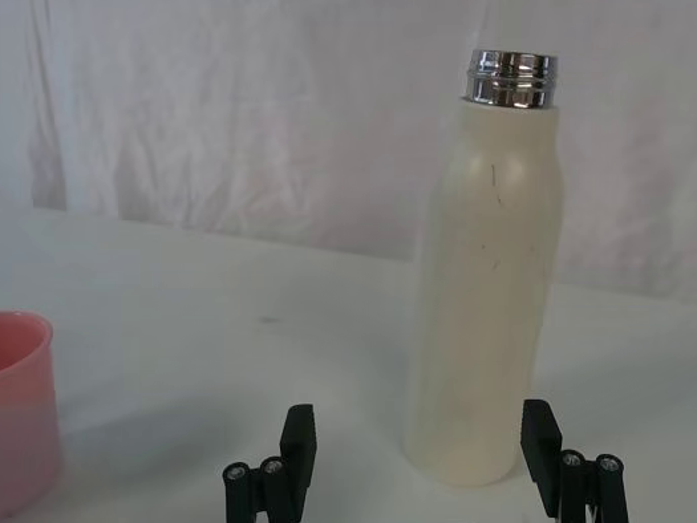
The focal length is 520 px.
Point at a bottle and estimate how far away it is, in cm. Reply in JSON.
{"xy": [495, 207], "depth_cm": 22.3}
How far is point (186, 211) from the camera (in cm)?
68.6
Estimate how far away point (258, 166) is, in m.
0.64
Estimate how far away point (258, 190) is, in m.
0.65
